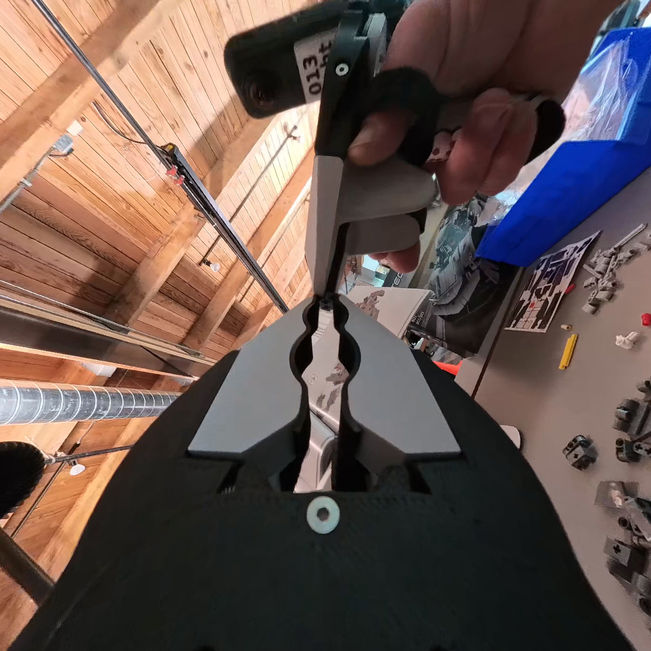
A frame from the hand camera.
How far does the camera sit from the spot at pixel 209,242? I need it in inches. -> Approximately 134.1 inches.
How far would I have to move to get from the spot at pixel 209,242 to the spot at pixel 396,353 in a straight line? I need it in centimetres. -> Approximately 377.4 centimetres.
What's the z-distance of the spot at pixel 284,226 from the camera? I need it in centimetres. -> Approximately 482.2 centimetres.
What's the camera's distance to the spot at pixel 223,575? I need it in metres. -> Approximately 0.042 metres.
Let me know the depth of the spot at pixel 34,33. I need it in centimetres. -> Approximately 154.8 centimetres.
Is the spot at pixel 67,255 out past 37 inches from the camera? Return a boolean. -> True
